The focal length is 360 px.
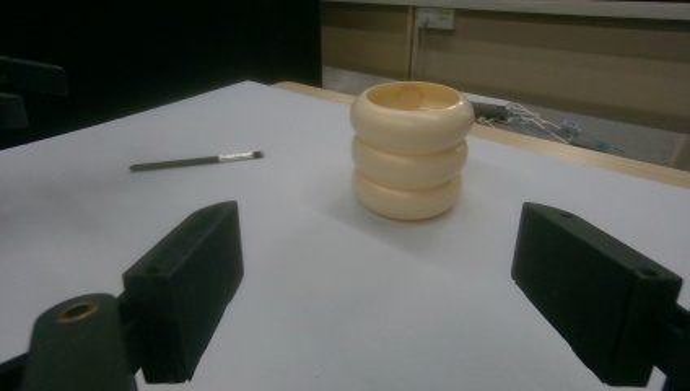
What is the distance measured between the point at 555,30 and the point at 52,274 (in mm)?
1557

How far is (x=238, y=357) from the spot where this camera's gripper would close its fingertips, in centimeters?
15.3

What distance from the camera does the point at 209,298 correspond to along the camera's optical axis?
0.255 ft

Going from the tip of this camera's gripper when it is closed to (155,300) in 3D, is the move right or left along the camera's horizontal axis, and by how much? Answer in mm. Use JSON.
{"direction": "left", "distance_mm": 43}

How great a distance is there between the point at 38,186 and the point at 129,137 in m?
0.125

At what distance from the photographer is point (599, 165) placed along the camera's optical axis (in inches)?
17.10

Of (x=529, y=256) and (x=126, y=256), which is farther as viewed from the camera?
(x=126, y=256)

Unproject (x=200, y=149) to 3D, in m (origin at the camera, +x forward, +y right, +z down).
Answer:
(0.445, -0.181, -0.058)

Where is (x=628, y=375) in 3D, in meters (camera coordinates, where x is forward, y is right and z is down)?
(0.069, 0.056, 0.035)

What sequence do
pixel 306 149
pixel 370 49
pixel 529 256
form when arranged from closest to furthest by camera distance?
pixel 529 256, pixel 306 149, pixel 370 49

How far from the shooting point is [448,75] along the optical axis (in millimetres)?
1569

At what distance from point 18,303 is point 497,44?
5.153 ft

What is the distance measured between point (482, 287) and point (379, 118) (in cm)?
14.6

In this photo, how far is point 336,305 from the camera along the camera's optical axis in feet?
0.793

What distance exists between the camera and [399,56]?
5.395 ft

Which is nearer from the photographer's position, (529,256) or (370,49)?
(529,256)

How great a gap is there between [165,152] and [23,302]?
0.750ft

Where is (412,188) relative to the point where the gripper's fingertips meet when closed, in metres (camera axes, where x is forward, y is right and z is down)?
(0.181, 0.047, -0.012)

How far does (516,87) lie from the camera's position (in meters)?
1.439

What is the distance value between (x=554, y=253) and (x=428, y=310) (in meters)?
0.165

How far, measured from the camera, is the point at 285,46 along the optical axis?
54.84 inches

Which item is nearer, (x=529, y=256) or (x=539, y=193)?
(x=529, y=256)

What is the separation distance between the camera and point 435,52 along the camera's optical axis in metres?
1.547

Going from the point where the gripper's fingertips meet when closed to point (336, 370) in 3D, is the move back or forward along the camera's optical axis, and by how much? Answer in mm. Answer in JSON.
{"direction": "forward", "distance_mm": 91}

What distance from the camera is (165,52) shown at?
1133 millimetres

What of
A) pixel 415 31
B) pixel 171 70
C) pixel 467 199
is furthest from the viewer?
pixel 415 31

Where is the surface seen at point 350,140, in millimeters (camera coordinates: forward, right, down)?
(456, 8, -70)
